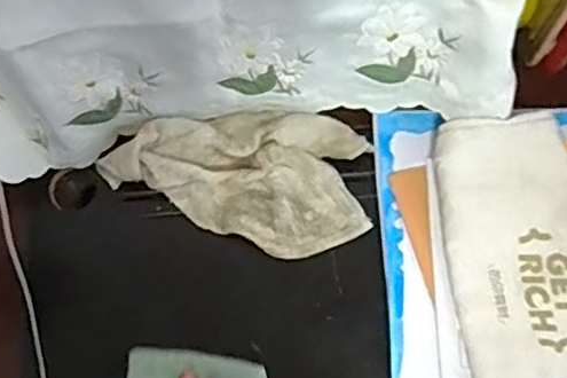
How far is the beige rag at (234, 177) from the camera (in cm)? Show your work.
Opposite edges: (109, 152), (368, 152)
True size ~ 27.3 cm
Size in pixels = 368 - 109 = 259 px
Focal length ~ 690 px
Distance = focal length * true size / size in pixels = 690 * 27.3 / 259 = 72.7 cm
